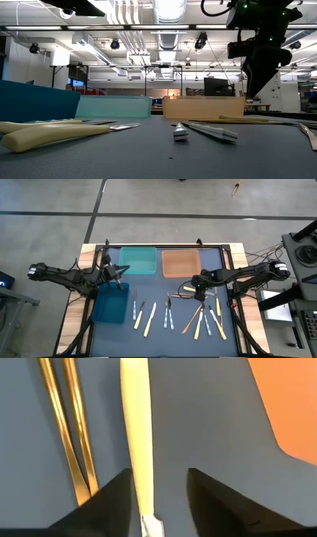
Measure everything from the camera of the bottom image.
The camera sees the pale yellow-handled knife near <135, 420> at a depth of 15.2 cm.
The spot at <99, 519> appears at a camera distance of 6.1 cm.
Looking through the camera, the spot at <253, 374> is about 17.1 cm away.
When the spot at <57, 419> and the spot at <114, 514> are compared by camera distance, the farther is the spot at <57, 419>.
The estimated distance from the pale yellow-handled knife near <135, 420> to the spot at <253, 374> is 9.3 cm.
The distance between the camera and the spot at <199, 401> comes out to 16.9 cm.
